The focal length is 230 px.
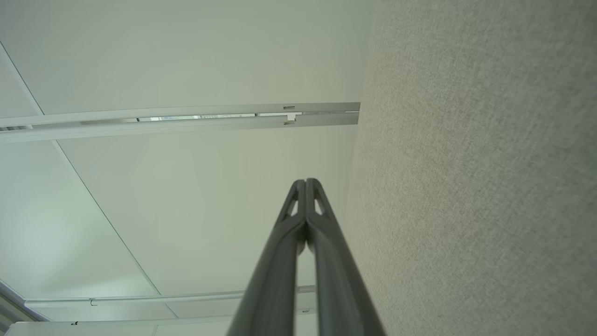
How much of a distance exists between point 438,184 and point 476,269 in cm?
6.7

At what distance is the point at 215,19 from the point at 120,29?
24.7 cm

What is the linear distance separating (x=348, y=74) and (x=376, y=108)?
416mm

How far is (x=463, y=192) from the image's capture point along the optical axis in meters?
0.17

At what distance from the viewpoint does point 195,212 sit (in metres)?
0.90

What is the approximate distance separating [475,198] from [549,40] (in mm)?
97

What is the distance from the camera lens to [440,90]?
186 mm

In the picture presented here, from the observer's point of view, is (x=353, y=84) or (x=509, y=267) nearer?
(x=509, y=267)

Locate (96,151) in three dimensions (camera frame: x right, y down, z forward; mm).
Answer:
(-658, -49, 728)

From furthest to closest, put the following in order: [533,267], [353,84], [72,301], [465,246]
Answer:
[72,301] → [353,84] → [465,246] → [533,267]

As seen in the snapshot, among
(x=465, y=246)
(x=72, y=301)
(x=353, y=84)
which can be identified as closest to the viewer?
(x=465, y=246)

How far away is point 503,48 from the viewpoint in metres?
0.13

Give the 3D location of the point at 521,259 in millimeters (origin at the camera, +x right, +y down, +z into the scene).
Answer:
(128, 53, 126)

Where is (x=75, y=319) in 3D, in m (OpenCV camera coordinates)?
(-1.287, 0.886, 1.236)

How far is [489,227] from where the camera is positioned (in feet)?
0.48

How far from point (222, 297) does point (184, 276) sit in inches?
9.61

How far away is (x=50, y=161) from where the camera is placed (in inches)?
28.46

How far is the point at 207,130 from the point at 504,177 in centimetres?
73.1

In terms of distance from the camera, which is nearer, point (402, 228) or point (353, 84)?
point (402, 228)

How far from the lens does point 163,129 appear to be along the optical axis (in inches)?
27.90

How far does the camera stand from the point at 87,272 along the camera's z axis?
1.00 meters

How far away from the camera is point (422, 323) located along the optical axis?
0.22 meters

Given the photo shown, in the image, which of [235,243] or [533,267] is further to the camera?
[235,243]
